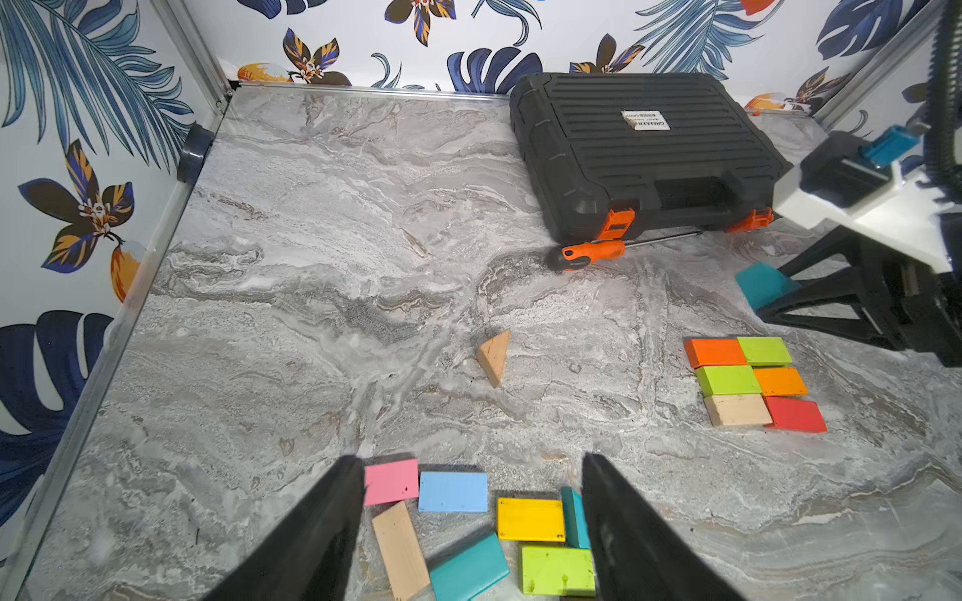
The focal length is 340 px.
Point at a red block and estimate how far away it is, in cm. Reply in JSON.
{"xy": [796, 414], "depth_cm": 36.5}
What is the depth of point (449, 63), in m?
0.61
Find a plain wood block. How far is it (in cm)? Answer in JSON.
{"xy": [409, 579], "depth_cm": 26.9}
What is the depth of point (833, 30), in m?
0.62
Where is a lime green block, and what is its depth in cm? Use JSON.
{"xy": [719, 378], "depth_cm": 37.6}
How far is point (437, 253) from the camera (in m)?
0.43
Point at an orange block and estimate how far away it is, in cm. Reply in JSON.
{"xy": [706, 351], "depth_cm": 39.0}
